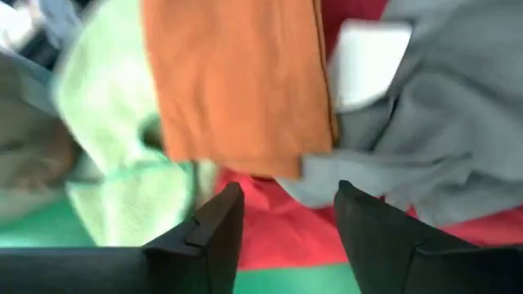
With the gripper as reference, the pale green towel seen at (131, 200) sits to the left.
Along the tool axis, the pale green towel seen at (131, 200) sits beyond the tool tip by 10 centimetres.
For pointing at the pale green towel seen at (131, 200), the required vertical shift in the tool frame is down.
